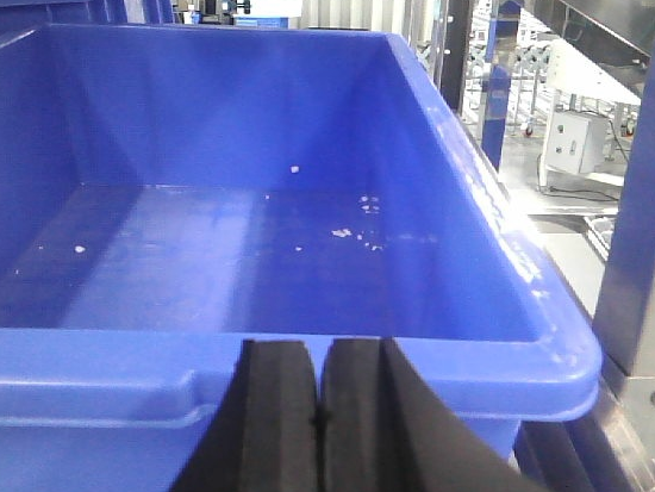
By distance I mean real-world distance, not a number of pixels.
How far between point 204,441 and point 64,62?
572 mm

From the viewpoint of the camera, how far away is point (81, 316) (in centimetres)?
43.9

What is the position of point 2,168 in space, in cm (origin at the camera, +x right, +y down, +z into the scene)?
(-26.0, -6.2, 47.3)

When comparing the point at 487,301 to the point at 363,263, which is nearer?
the point at 487,301

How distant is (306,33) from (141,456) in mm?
471

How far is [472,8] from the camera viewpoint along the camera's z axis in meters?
0.87

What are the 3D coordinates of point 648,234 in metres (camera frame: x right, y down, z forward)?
(0.178, -0.007, 0.334)

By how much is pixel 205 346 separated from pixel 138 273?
35.6 centimetres

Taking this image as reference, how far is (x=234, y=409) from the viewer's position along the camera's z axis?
0.308 feet

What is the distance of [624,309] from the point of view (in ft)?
1.18

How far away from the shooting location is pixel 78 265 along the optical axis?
0.50 metres

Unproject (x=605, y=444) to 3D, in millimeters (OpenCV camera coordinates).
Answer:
(141, 101, 311)

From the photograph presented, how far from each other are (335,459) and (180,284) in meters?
0.41

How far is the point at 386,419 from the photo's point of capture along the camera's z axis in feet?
0.30

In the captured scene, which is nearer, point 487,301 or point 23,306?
point 487,301

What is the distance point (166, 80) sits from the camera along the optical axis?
576mm

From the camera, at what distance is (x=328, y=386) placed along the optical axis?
101mm

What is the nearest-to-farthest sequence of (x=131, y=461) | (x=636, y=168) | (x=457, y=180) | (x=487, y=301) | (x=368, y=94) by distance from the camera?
(x=131, y=461) → (x=487, y=301) → (x=457, y=180) → (x=636, y=168) → (x=368, y=94)

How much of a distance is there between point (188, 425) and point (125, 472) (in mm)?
34

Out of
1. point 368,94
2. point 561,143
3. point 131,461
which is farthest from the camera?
point 561,143

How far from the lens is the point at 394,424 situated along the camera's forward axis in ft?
0.29

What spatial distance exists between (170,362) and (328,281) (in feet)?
1.12

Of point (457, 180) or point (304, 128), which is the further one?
point (304, 128)
